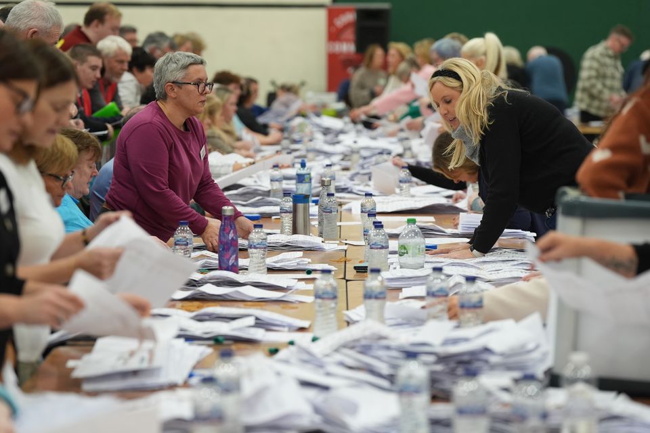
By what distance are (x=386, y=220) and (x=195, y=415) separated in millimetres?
5256

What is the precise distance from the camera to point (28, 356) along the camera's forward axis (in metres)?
4.37

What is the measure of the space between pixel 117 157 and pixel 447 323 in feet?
10.8

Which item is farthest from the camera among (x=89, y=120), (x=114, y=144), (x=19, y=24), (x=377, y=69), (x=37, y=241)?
(x=377, y=69)

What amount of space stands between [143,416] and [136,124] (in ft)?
13.3

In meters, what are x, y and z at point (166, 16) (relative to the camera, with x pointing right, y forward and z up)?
(-2.37, 27.16, 3.00)

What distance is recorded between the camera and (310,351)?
14.2ft

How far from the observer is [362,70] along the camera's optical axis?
22.6 m

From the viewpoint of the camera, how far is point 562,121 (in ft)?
22.1

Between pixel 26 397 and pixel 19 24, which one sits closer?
pixel 26 397

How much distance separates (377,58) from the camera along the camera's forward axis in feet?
73.7

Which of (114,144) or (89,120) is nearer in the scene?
(89,120)

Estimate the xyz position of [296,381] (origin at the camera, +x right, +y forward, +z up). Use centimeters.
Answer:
(-6, 406, -37)

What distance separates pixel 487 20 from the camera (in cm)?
2789

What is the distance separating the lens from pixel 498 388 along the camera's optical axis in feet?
12.9

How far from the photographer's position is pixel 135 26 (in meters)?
27.1

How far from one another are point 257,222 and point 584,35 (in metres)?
20.0

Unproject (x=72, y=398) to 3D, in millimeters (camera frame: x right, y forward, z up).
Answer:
(-503, 3605, -363)

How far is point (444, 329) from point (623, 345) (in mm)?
476

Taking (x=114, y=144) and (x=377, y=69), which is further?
(x=377, y=69)

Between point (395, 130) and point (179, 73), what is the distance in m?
8.84

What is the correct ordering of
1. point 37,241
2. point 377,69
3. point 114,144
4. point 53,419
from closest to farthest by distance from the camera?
point 53,419 → point 37,241 → point 114,144 → point 377,69

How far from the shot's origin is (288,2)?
27891 mm
